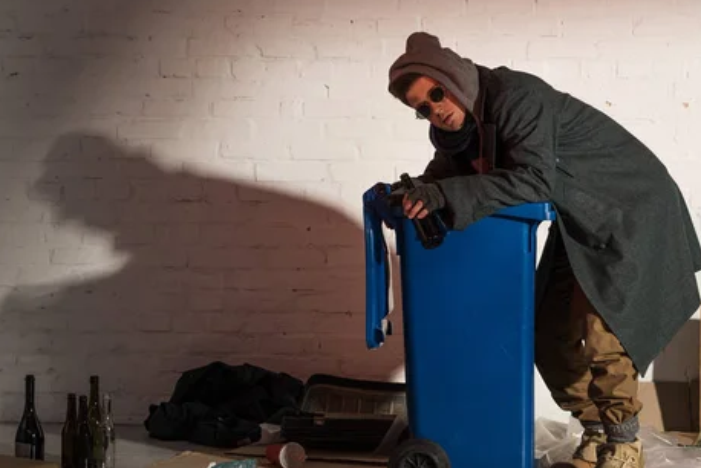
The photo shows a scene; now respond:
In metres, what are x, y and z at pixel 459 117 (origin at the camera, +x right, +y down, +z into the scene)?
(0.32, -0.34, 4.01)

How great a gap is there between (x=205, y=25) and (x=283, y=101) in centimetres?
45

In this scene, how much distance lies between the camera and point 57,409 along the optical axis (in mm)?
5813

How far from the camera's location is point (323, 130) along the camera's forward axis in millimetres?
5705

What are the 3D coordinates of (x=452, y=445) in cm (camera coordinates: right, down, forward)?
(30, 62, 403)

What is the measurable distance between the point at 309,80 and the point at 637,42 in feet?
4.37

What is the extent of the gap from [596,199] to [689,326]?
1767 millimetres

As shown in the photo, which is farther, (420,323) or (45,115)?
(45,115)

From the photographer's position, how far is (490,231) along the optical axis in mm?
4003

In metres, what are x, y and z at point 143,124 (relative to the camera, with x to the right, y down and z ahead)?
(-0.86, -0.45, 5.79)

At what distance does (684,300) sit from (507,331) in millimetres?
573

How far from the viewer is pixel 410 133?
5665mm

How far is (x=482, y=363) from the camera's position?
402 centimetres

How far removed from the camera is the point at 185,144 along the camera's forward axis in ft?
18.9

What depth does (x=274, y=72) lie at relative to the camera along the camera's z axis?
572cm

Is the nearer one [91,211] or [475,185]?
[475,185]

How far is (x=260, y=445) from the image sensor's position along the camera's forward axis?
5.00 metres

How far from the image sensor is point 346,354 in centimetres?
570

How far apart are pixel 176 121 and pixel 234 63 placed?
1.12ft

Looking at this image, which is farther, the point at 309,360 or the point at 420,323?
the point at 309,360

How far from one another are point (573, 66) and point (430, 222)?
187 cm
